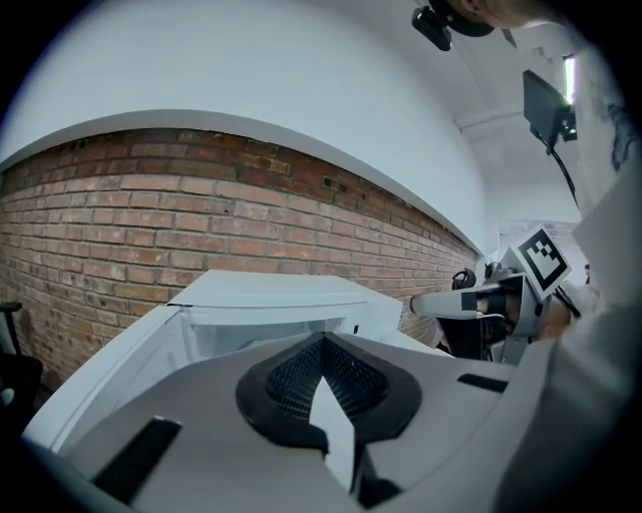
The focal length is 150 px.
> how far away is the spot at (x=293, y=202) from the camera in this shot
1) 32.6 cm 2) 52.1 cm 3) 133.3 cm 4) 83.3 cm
2
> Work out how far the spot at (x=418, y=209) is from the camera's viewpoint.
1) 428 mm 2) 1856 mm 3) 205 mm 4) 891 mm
4
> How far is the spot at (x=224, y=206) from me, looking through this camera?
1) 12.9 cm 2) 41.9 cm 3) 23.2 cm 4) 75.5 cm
2
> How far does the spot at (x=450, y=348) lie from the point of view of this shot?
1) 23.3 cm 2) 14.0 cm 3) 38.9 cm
2
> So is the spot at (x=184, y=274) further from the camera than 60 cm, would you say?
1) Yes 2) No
2
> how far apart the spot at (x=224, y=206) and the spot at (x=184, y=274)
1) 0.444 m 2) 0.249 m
2
